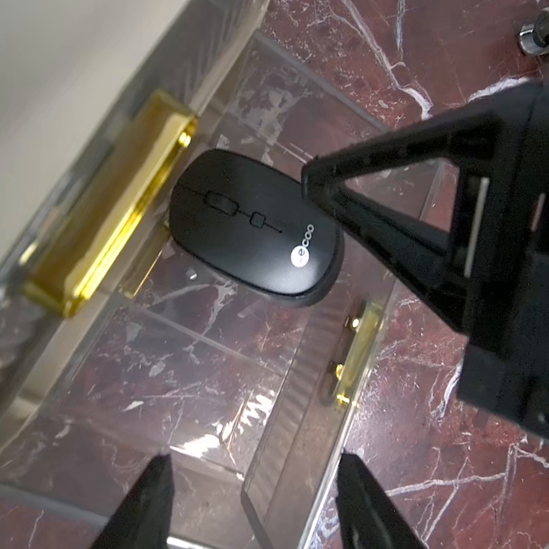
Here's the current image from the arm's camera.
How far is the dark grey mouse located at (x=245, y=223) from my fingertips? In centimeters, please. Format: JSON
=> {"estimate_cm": 10.8}
